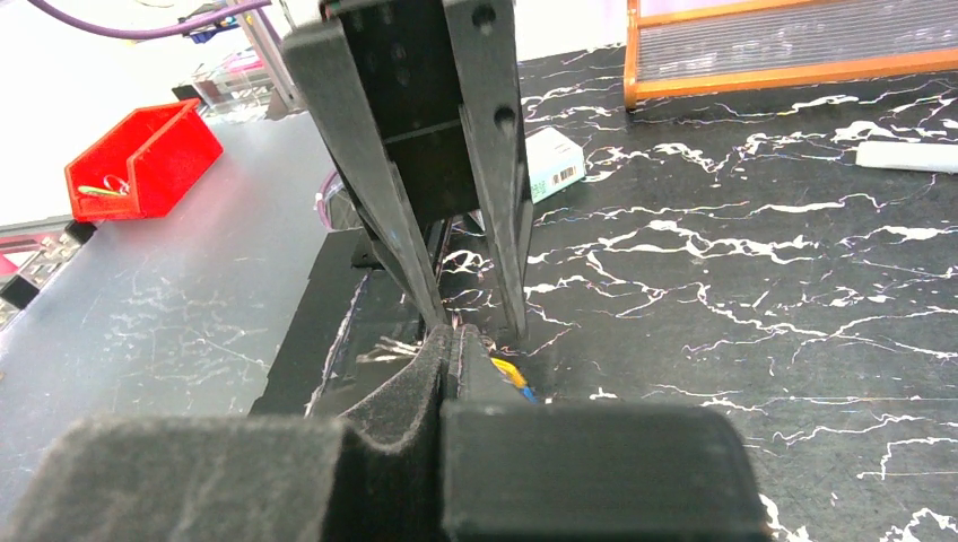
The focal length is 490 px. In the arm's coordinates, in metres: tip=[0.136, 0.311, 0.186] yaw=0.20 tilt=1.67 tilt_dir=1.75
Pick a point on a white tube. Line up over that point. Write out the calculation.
White tube: at (923, 157)
Going straight down, the gripper lands at: (537, 528)
Gap right in the image ≈ 0.316 m
Gap up in the image ≈ 0.223 m
Image right, in the arm's axes = (cos(yaw), sin(yaw)) = (cos(0.20), sin(0.20)) = (0.980, 0.199)
Image up, in the arm's axes = (-sin(yaw), cos(yaw)) = (-0.199, 0.980)
Move = gap right × image right + gap up × image up = 0.316 × (0.980, 0.199) + 0.223 × (-0.199, 0.980) = (0.265, 0.281) m
New position = tip + move = (0.136, 0.311) + (0.265, 0.281) = (0.401, 0.592) m
Length of the move = √(0.265² + 0.281²) = 0.386 m
Lined up before the move (within 0.02 m)? 0.386 ≥ 0.02, so no
